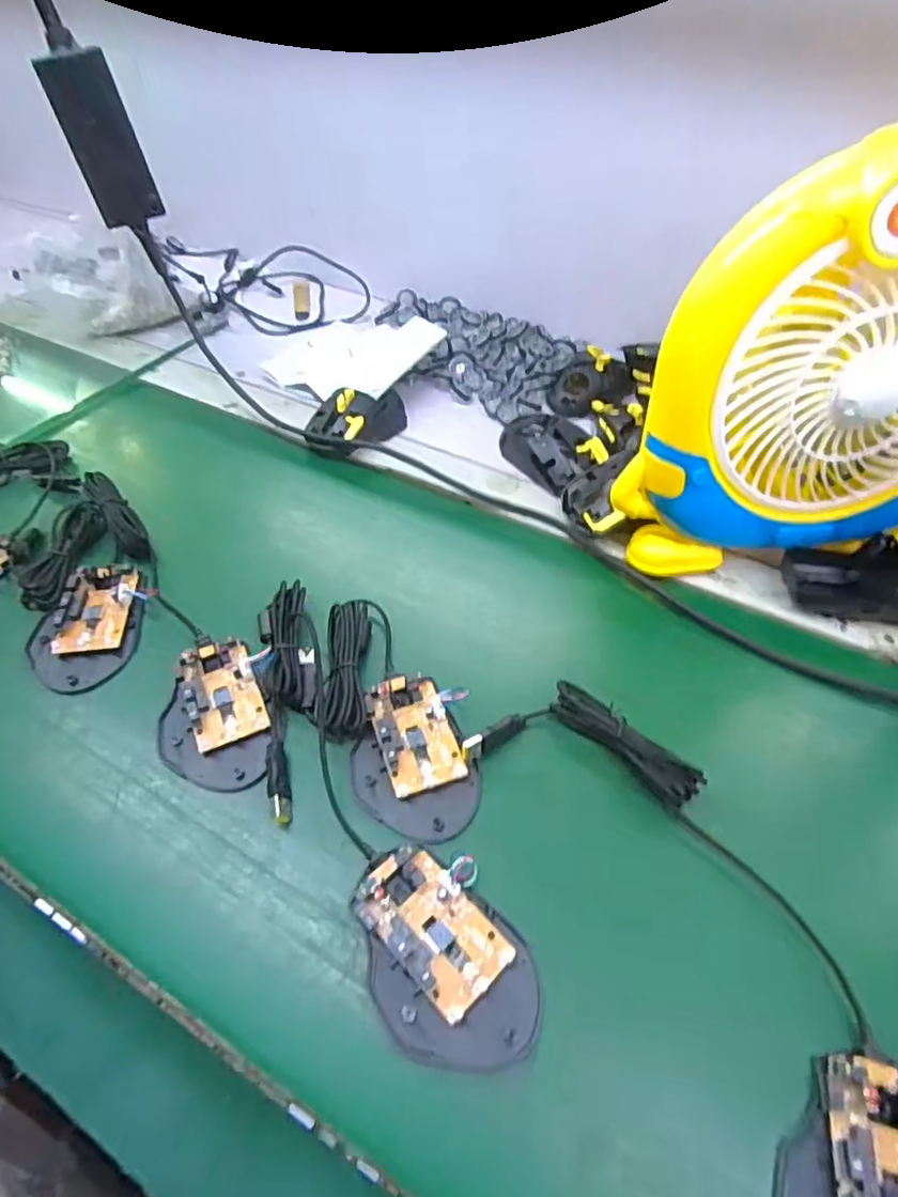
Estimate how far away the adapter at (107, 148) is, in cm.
51.6
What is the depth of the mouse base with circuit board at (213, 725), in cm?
41.6
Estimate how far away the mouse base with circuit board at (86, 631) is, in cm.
46.2
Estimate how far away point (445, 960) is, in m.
0.32
